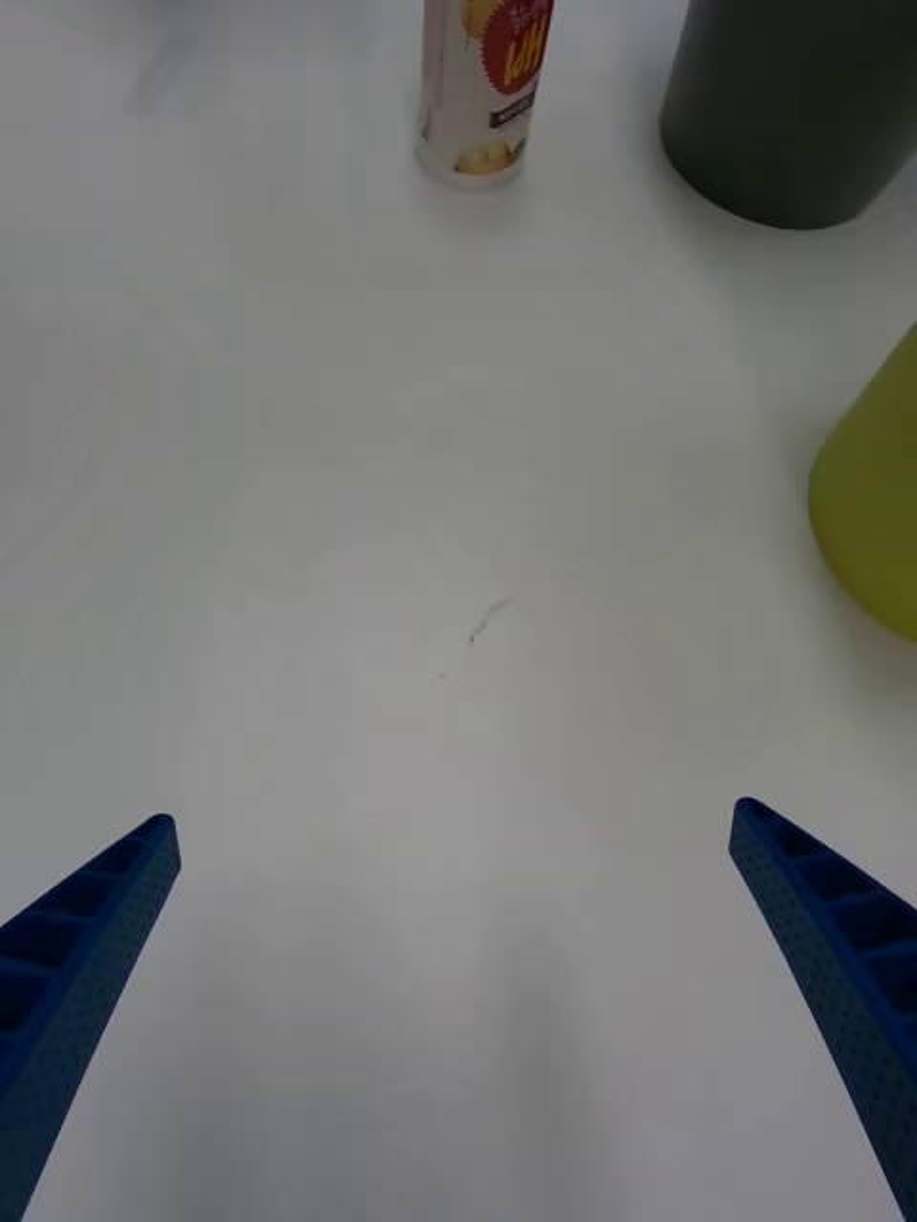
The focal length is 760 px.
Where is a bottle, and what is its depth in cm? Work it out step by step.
Position in the image: (488, 86)
Edge pixels: (421, 87), (535, 94)
Size in pixels = √((535 − 421)² + (94 − 87)²) = 114 px
Real size ≈ 6.2 cm
Distance from the camera = focal length × real size / size in pixels = 760 × 6.2 / 114 = 41.3 cm
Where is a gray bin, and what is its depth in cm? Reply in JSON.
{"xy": [793, 105], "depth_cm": 40.2}
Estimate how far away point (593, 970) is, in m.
0.29
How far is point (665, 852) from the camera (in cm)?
31.3
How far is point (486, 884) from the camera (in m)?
0.30
